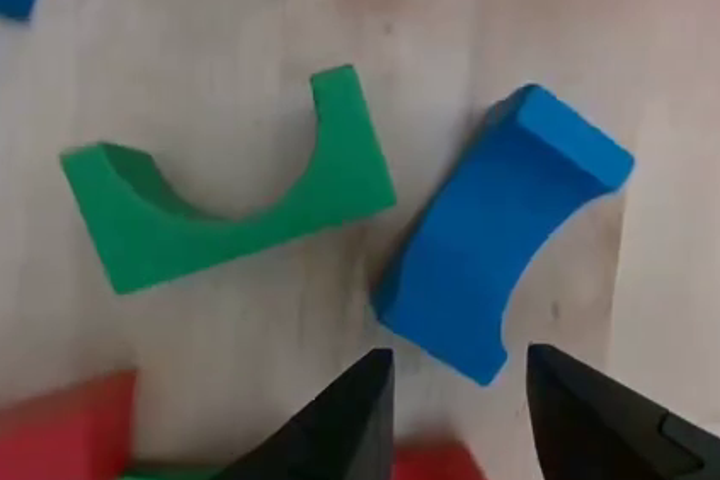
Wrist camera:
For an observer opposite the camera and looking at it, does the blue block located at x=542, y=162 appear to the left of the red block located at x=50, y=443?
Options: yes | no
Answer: yes
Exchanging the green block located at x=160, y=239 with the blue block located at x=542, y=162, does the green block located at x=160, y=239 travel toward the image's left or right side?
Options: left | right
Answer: right
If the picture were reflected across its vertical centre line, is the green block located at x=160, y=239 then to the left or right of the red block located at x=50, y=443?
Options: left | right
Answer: left
